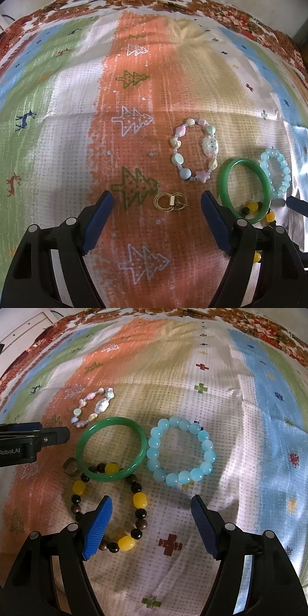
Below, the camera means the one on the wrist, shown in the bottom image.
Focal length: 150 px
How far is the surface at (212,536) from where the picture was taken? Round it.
approximately 3 inches
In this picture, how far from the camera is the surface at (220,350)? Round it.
approximately 8 inches
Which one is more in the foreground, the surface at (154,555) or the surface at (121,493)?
the surface at (154,555)
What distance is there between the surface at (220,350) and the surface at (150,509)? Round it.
approximately 12 inches
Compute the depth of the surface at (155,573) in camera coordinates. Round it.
approximately 4 inches
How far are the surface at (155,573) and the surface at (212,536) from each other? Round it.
approximately 3 inches
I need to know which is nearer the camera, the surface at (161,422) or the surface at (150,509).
the surface at (150,509)
